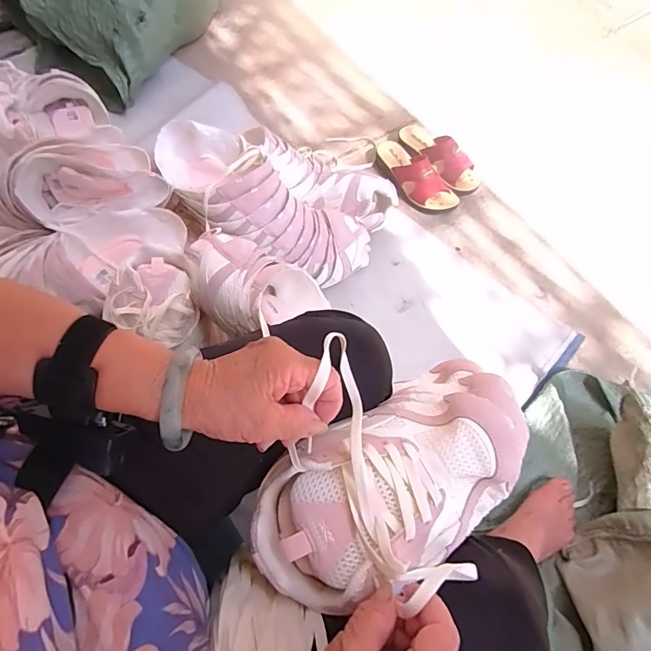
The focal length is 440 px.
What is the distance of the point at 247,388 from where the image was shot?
26.6 cm

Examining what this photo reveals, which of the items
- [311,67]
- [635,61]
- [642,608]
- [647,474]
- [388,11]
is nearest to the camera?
[642,608]

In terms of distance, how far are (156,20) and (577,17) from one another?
1.257 meters

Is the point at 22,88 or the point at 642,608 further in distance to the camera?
the point at 22,88

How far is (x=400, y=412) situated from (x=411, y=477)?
60 mm

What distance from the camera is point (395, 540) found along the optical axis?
314mm

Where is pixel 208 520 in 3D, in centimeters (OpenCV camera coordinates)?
(-10.5, 17.3, 39.0)

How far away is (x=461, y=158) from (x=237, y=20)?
80.8 cm

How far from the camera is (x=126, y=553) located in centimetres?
27.5

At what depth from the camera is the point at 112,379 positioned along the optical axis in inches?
9.93

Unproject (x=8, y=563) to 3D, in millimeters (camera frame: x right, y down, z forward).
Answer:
(-142, 107, 191)

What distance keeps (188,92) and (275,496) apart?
1.076 metres

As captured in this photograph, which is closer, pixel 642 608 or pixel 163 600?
pixel 163 600

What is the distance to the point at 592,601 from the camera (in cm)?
61.5

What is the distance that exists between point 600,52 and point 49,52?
1594mm

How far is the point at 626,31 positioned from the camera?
4.300 feet

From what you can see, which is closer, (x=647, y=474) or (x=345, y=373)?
(x=345, y=373)

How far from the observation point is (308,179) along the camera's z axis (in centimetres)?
82.5

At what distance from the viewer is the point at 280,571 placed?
32.8 cm

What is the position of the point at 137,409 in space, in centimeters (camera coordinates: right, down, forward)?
(-11.3, 5.0, 25.8)

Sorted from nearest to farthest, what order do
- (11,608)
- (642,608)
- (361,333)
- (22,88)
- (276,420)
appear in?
(11,608) → (276,420) → (361,333) → (642,608) → (22,88)

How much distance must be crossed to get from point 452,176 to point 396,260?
247mm

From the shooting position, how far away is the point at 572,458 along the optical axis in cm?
74.0
